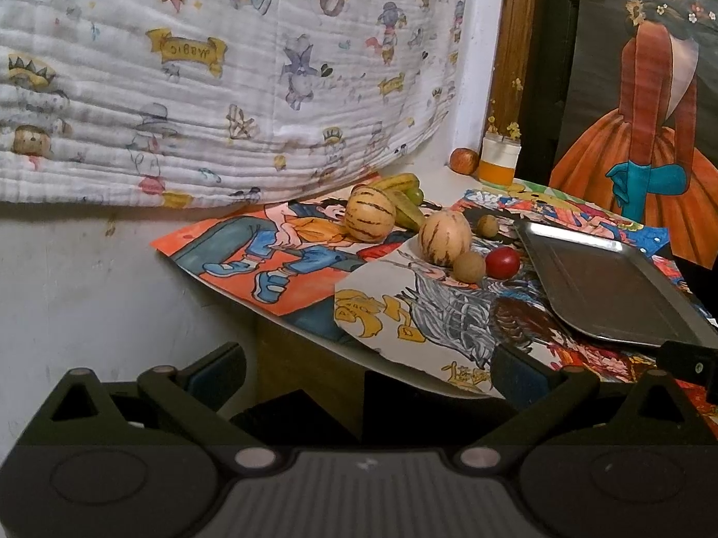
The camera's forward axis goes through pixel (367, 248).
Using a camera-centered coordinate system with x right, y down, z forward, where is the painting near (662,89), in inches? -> (31.8, -17.8, 29.5)
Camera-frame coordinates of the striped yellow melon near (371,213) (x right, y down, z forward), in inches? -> (0.1, -1.4, 13.8)
